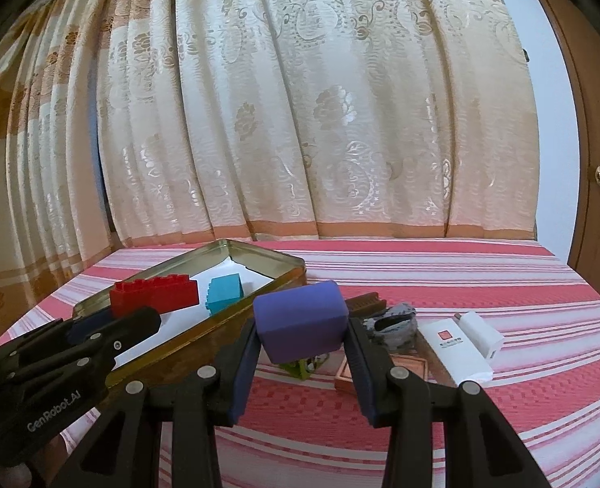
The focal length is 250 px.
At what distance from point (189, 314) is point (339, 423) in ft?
0.753

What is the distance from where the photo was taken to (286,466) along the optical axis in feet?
0.380

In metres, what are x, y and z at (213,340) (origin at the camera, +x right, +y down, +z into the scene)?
(-0.080, 0.088, 0.207)

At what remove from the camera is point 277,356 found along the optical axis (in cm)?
10.9

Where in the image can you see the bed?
[514, 403]

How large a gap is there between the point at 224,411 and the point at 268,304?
0.050 m

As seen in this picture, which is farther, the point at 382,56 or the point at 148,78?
the point at 148,78

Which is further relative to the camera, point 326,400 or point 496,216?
point 496,216

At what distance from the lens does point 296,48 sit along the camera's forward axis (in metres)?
0.382

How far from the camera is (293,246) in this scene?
495 millimetres

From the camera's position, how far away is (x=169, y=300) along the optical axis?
155 millimetres

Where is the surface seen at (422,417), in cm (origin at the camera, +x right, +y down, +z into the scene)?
(3.5, 4.8, 5.1)

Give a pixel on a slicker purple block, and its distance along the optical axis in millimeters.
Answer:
[302, 321], 96 millimeters

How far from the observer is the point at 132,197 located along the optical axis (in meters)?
0.572

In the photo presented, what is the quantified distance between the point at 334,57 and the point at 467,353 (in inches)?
19.18

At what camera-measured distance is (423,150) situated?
40.1 centimetres

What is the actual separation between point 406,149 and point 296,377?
0.423 metres

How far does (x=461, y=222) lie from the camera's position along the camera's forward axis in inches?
17.02

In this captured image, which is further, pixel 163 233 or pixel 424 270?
pixel 163 233
